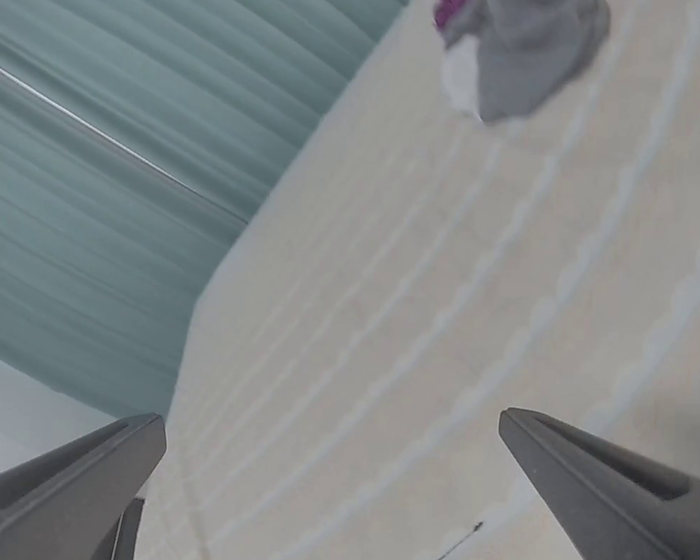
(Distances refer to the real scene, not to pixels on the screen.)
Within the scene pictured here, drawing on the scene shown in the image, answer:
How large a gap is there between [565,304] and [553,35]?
25.6cm

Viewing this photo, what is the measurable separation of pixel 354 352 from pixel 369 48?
1419mm

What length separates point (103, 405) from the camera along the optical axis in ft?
6.673

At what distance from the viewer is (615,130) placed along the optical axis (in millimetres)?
239

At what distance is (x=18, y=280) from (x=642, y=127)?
7.703 ft

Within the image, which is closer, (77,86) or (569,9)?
(569,9)

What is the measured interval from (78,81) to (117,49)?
0.731 ft

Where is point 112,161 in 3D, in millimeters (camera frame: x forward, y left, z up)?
(1346, 1031, 498)

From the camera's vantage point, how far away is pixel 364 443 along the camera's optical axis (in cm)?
32.0

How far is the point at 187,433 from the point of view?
71.8cm

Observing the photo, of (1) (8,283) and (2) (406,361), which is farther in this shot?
(1) (8,283)

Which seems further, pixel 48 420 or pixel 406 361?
pixel 48 420

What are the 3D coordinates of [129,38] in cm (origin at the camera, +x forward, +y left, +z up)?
(110.9, 87.1, 94.1)

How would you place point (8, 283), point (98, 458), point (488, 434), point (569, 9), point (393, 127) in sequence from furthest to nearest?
1. point (8, 283)
2. point (393, 127)
3. point (569, 9)
4. point (488, 434)
5. point (98, 458)

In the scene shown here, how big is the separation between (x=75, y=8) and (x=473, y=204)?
1687 millimetres

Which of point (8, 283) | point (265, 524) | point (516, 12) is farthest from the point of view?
point (8, 283)

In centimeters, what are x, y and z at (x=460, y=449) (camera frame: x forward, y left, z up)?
(24.4, -7.8, -11.9)

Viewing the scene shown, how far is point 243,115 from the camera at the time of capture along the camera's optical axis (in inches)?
54.65

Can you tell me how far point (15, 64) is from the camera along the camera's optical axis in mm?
1010

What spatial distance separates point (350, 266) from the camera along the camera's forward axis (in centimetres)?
50.1

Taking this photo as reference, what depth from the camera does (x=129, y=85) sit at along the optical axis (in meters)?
1.207

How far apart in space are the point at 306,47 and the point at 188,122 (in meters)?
0.581

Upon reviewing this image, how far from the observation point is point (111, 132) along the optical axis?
1.283 metres
